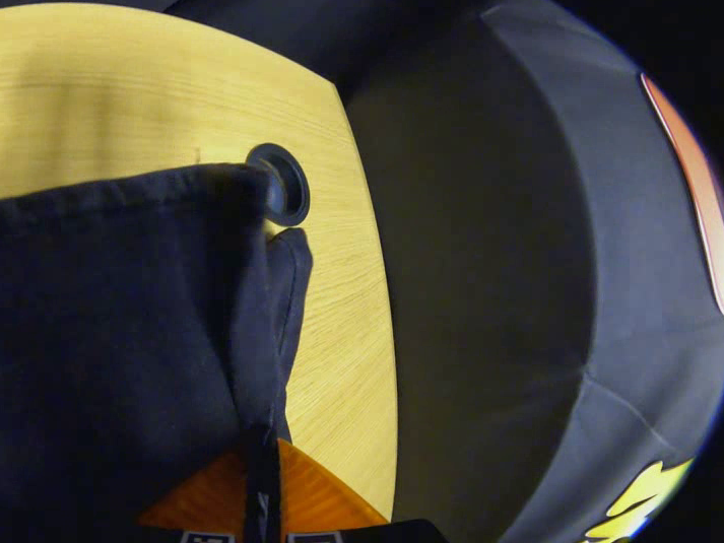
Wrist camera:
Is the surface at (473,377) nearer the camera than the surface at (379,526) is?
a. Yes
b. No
b.
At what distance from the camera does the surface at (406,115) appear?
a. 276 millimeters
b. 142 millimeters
a.
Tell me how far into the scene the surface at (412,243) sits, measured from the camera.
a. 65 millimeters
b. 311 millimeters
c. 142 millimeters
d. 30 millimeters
b.
